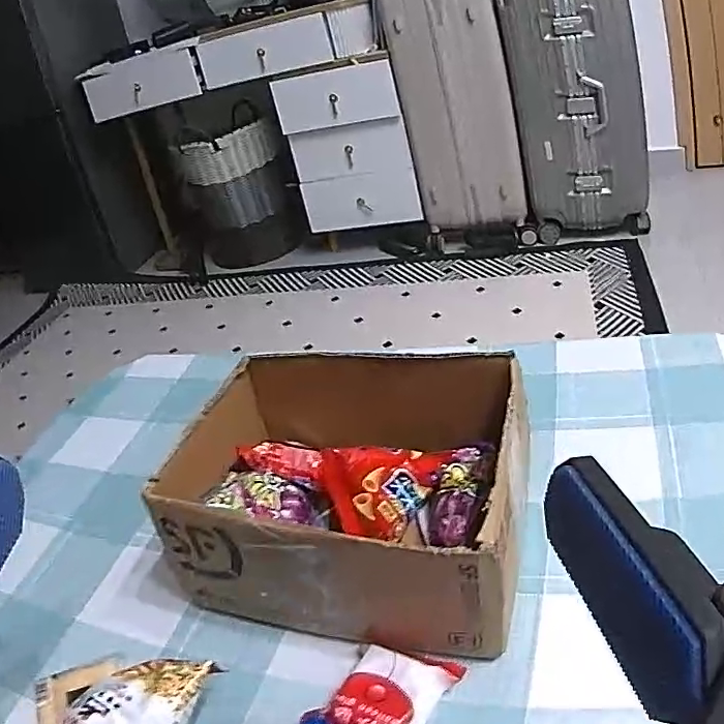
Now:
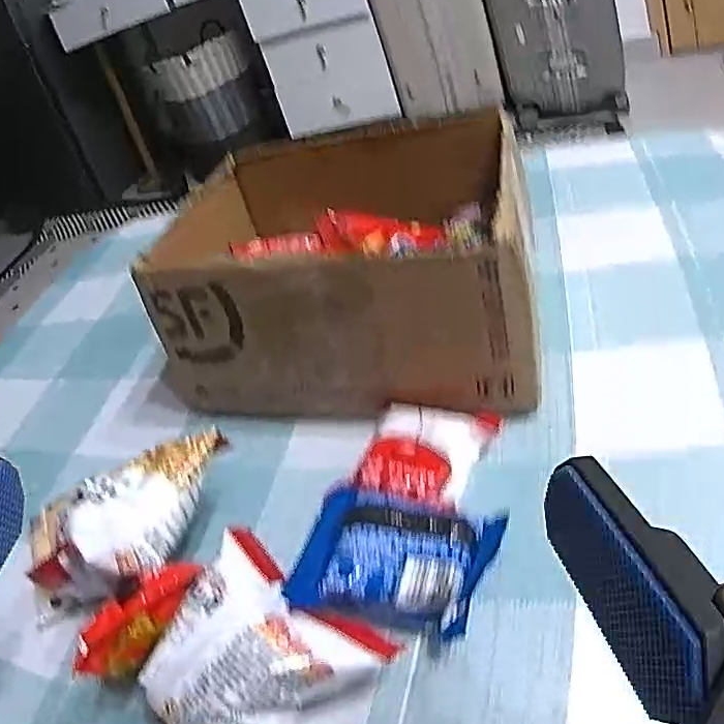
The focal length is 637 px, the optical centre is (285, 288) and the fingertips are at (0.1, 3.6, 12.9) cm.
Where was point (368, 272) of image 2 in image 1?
[359, 550]
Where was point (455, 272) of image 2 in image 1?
[438, 563]
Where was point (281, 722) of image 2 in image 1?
out of view
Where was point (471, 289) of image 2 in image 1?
[451, 577]
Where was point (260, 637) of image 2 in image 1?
out of view
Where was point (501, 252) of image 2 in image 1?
[482, 558]
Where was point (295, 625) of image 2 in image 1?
out of view
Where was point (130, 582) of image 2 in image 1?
out of view
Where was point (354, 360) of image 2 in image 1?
[340, 603]
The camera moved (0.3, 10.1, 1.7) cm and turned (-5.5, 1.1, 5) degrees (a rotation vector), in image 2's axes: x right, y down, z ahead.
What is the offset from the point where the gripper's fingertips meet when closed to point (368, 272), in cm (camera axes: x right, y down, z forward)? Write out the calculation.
Match in image 1: (359, 550)
Lens distortion: too large to triangulate
Depth by eye ≈ 27.6 cm
Right of the camera = (x − centre x) × depth ÷ focal length = (368 − 285) × 27.6 ÷ 637 = 3.6 cm
Down from the camera = (y − centre y) × depth ÷ focal length = (272 − 288) × 27.6 ÷ 637 = -0.7 cm
From the fingertips = (right, down, depth) − fingertips = (3.6, -0.7, 27.6) − (0.1, 3.6, 12.9) = (3.5, -4.3, 14.7) cm
Between the fingers? no
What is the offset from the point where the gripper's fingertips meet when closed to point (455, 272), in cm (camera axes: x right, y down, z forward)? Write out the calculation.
Match in image 1: (438, 563)
Lens distortion: too large to triangulate
Depth by eye ≈ 26.0 cm
Right of the camera ≈ 7.1 cm
Down from the camera ≈ -0.7 cm
From the fingertips = (right, down, depth) − fingertips = (7.1, -0.7, 26.0) − (0.1, 3.6, 12.9) = (7.0, -4.3, 13.1) cm
Between the fingers? no
